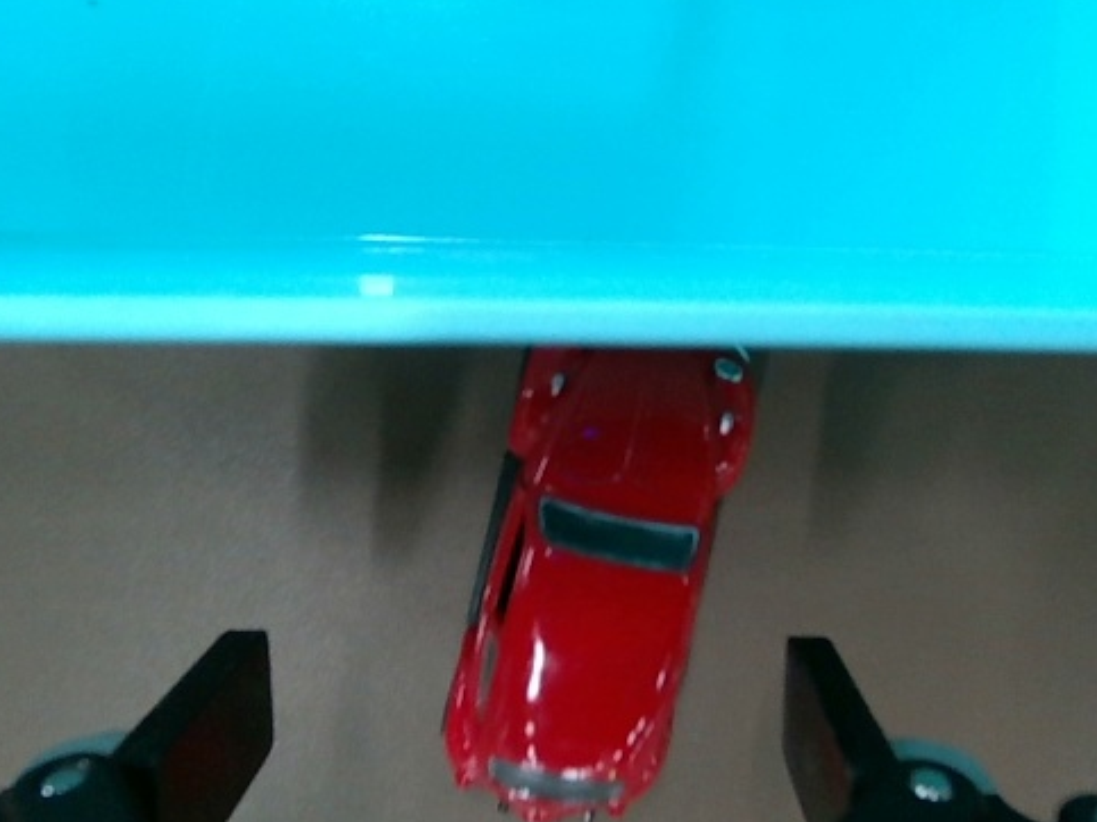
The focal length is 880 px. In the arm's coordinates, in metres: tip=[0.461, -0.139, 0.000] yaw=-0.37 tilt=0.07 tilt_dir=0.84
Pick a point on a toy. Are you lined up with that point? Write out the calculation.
Toy: pixel (593, 605)
Going straight down, the gripper lands at: (536, 654)
Error right in the image ≈ 0.011 m
Error up in the image ≈ 0.016 m
Image right, in the arm's axes = (cos(yaw), sin(yaw)) = (cos(-0.37), sin(-0.37)) = (0.932, -0.362)
Image up, in the arm's axes = (-sin(yaw), cos(yaw)) = (0.362, 0.932)
Move = error right × image right + error up × image up = 0.011 × (0.932, -0.362) + 0.016 × (0.362, 0.932) = (0.016, 0.011) m
Goal = tip + move = (0.461, -0.139) + (0.016, 0.011) = (0.477, -0.128) m
Distance to move = √(0.016² + 0.011²) = 0.019 m
Lined up (within 0.02 m)? 0.019 < 0.02, so yes
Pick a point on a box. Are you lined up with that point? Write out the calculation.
Box: pixel (589, 60)
Going straight down, the gripper lands at: (536, 654)
Error right in the image ≈ 0.012 m
Error up in the image ≈ 0.112 m
Image right, in the arm's axes = (cos(yaw), sin(yaw)) = (cos(-0.37), sin(-0.37)) = (0.932, -0.362)
Image up, in the arm's axes = (-sin(yaw), cos(yaw)) = (0.362, 0.932)
Move = error right × image right + error up × image up = 0.012 × (0.932, -0.362) + 0.112 × (0.362, 0.932) = (0.052, 0.100) m
Goal = tip + move = (0.461, -0.139) + (0.052, 0.100) = (0.513, -0.039) m
Distance to move = √(0.052² + 0.100²) = 0.113 m
Lined up (within 0.02 m)? 0.113 ≥ 0.02, so no
